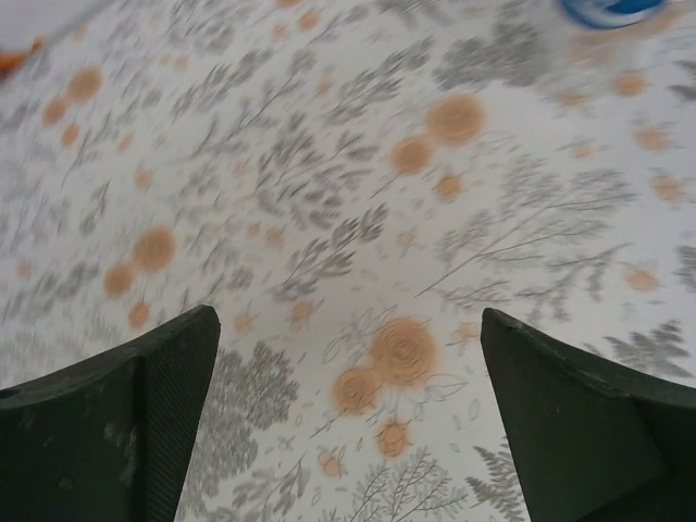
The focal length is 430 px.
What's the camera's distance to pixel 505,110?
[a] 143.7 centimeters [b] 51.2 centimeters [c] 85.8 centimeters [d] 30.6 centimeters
d
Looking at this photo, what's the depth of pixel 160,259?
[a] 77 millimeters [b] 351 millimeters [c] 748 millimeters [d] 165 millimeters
b
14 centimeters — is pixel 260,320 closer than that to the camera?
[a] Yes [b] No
b
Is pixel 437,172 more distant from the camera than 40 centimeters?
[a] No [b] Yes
a
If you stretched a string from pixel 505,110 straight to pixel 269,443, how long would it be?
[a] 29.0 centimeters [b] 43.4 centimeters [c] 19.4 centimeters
a
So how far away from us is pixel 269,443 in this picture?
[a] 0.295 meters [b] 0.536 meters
a
